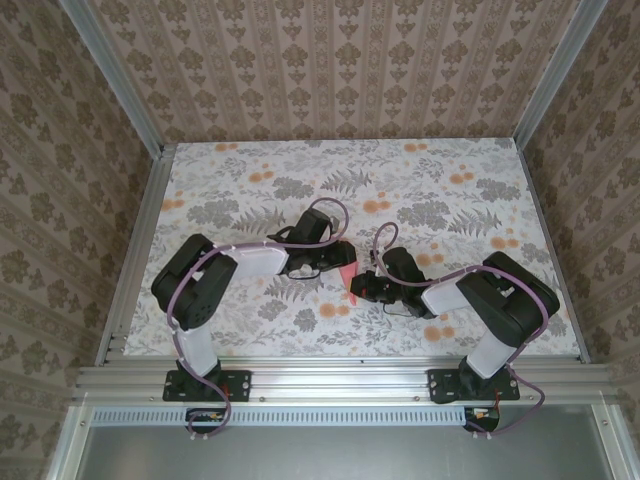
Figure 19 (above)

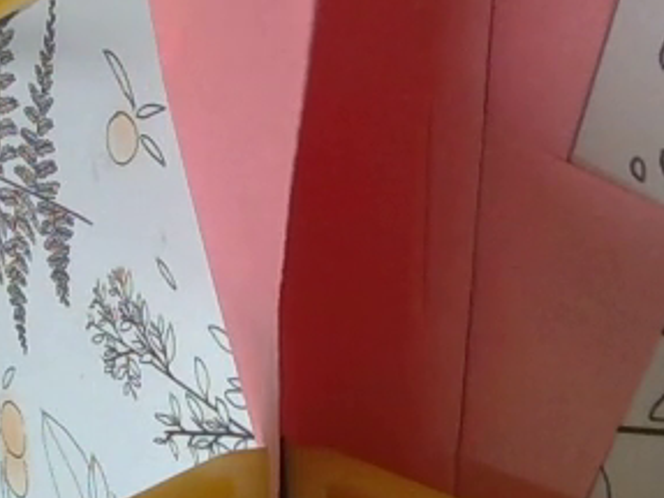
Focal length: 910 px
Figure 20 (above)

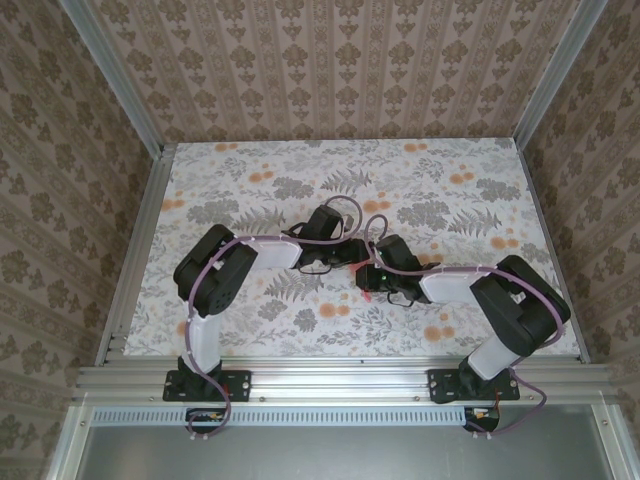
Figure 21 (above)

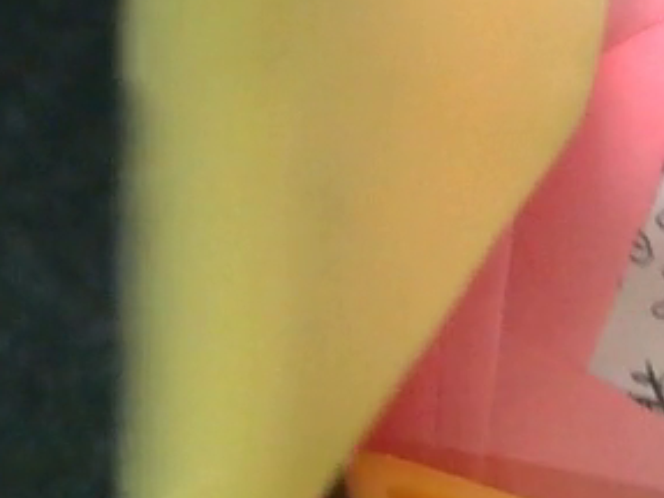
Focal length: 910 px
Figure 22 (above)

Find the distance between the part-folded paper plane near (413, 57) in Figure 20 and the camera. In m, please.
0.085
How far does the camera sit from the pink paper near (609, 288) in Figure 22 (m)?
0.087
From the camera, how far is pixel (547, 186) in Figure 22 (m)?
0.088
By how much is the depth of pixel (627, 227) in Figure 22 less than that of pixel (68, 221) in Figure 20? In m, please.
0.058
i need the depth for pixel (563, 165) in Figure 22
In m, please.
0.088
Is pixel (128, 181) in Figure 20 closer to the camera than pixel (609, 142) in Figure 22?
No
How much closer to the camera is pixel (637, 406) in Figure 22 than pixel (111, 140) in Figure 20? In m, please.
0.045
